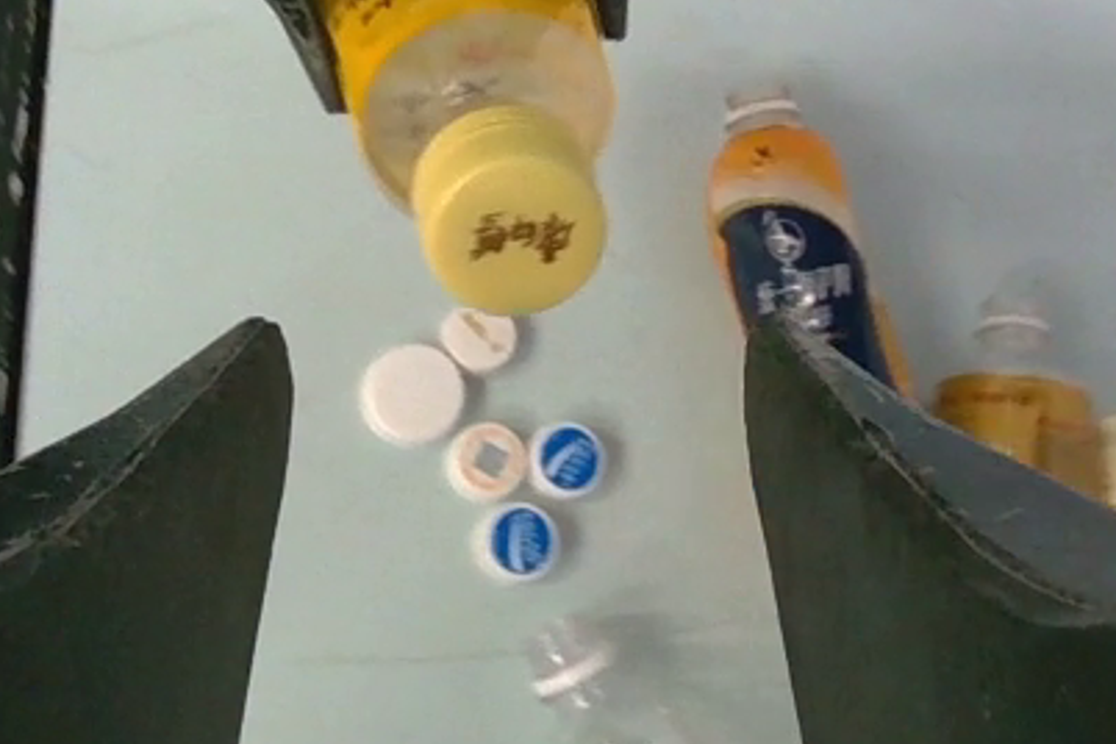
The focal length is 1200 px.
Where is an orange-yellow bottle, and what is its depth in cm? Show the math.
Location: (781, 217)
Edge pixels: (728, 274), (857, 232)
Span in the image = sqrt((857 - 728)**2 + (274 - 232)**2) = 136 px
Physical span ~ 5.4 cm
Depth = focal length * physical span / span in the image = 1200 * 5.4 / 136 = 47.6 cm
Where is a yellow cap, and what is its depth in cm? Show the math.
Location: (503, 190)
Edge pixels: (476, 111), (538, 309)
Span in the image = sqrt((538 - 476)**2 + (309 - 111)**2) = 207 px
Physical span ~ 3.4 cm
Depth = focal length * physical span / span in the image = 1200 * 3.4 / 207 = 19.7 cm
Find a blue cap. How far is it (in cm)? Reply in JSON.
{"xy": [570, 453], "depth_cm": 46.8}
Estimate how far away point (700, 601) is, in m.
0.477
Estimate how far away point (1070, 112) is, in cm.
62.0
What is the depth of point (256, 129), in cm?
49.3
